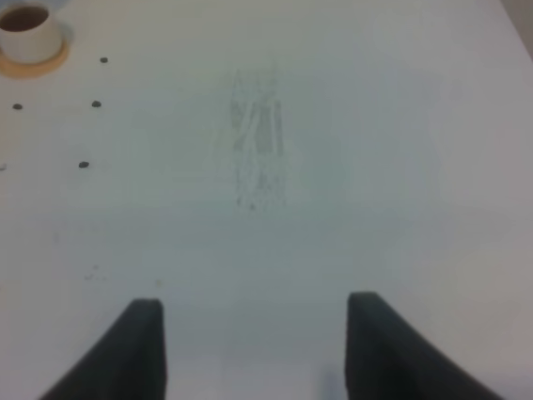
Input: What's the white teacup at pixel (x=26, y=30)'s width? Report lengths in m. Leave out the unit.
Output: 0.056
